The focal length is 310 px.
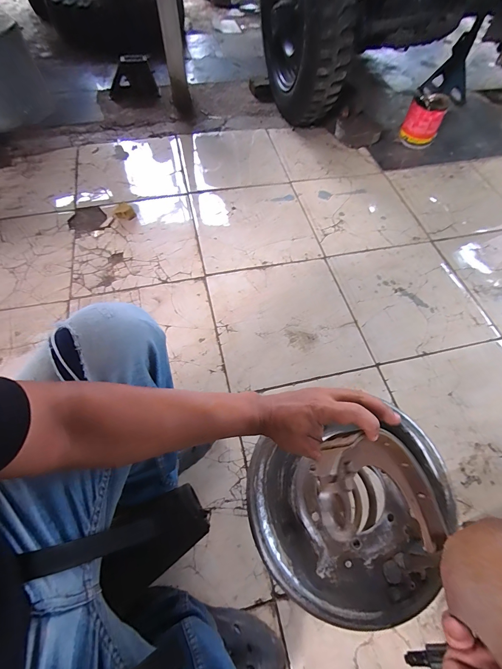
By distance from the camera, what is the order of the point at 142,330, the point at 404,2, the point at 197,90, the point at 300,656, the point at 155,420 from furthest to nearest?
the point at 197,90, the point at 404,2, the point at 300,656, the point at 142,330, the point at 155,420

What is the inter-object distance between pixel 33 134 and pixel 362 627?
1705 mm

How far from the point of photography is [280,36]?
1195 mm

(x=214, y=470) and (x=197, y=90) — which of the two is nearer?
(x=214, y=470)

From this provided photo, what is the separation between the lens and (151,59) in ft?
4.523

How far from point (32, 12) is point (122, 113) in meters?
0.773

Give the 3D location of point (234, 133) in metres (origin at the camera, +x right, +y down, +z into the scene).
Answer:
(-0.077, -0.919, 1.410)

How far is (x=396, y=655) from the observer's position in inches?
21.66

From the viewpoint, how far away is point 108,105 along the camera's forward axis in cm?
137.0

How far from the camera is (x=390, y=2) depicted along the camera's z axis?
1.176 meters

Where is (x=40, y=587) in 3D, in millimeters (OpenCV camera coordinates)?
(-204, 245, 299)

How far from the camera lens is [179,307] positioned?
35.59 inches

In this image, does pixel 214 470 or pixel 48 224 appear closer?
pixel 214 470

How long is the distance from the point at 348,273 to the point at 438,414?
0.483 m

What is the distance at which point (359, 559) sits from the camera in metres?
0.380

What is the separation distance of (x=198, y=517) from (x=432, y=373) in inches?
27.12

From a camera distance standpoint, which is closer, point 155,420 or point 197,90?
point 155,420

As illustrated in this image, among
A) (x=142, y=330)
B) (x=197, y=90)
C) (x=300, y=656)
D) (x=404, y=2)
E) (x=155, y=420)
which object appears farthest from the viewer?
(x=197, y=90)

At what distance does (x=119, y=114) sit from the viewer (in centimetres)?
133.7

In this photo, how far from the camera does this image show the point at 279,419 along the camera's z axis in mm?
341

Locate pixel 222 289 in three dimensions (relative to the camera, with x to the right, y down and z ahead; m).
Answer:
(-0.088, -0.139, 0.946)

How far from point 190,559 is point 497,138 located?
198.2cm

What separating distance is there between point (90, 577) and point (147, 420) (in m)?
0.203
